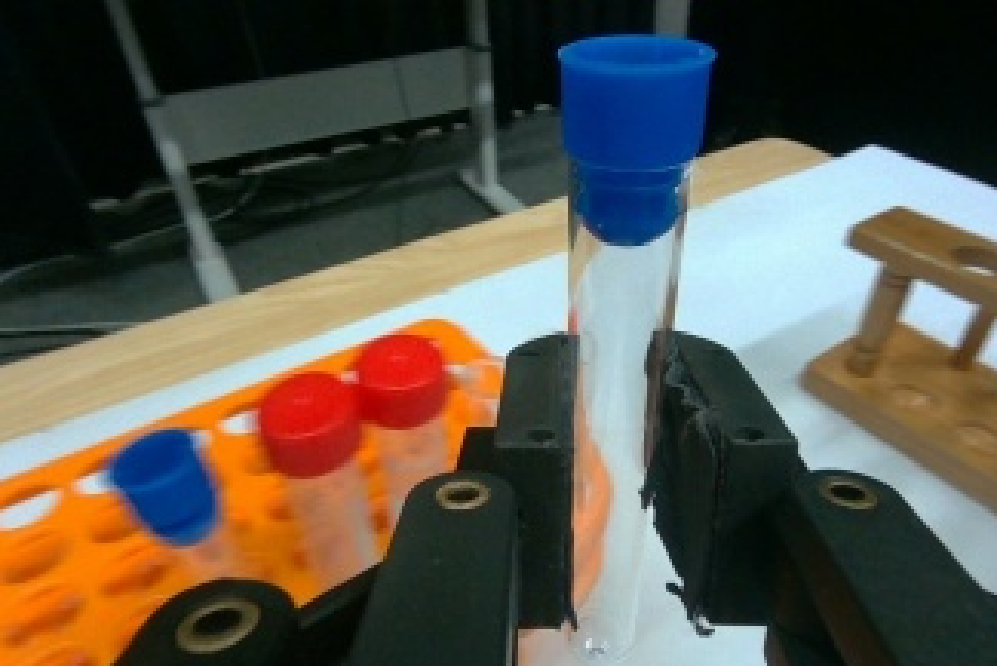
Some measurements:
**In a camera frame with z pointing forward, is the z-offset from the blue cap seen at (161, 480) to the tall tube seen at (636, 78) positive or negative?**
negative

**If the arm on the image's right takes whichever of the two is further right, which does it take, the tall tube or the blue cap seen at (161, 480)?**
the tall tube

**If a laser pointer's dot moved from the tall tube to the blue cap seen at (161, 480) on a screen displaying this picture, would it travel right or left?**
left

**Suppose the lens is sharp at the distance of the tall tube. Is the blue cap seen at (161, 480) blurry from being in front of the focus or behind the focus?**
behind the focus

